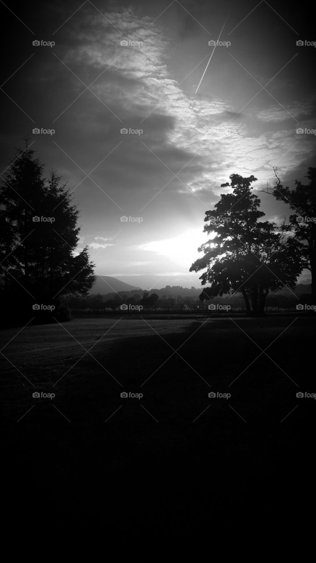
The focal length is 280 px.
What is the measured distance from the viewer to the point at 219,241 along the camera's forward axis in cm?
2559

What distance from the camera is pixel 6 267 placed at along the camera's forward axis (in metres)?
25.7

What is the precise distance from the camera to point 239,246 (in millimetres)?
25516

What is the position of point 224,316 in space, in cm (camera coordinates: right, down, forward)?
(708, 371, 2975)

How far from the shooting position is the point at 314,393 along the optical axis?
6.14 m

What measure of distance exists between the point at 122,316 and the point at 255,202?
20429 mm

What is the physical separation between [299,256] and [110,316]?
897 inches

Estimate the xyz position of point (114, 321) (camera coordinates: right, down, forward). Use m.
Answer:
(-3.77, 3.45, 24.31)

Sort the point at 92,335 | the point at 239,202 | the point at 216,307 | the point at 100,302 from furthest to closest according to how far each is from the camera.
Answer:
the point at 100,302 → the point at 239,202 → the point at 216,307 → the point at 92,335

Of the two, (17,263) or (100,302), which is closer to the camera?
(17,263)

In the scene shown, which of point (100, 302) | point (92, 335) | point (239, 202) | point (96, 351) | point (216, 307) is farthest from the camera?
point (100, 302)

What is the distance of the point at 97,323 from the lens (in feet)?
72.6

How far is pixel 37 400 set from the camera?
6.13 m

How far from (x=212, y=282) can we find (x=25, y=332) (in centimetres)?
1497

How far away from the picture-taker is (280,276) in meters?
24.8

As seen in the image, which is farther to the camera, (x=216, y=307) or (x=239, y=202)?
(x=239, y=202)

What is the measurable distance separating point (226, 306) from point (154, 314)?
27631 mm

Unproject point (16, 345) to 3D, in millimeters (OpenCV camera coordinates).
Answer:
(-5817, 2647, 11531)

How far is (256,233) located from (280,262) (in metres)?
3.40

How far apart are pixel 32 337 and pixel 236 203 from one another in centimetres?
2065

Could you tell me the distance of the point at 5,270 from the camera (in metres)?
25.5

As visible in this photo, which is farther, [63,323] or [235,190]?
[235,190]

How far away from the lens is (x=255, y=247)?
1043 inches
